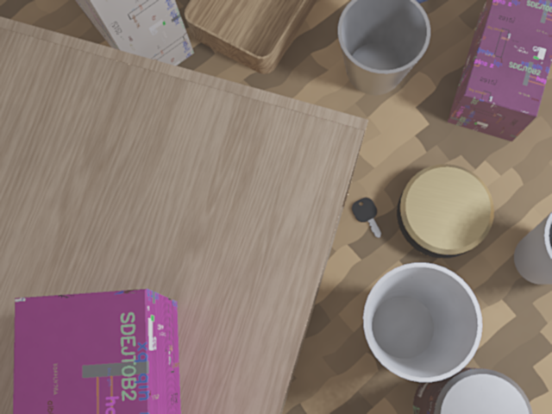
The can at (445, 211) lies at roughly 61.7cm from the camera.
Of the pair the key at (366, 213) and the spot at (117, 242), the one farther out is the key at (366, 213).
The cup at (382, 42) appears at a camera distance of 68.5cm.
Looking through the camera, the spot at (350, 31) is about 64.6cm away.
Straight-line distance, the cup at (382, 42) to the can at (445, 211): 19.0cm.
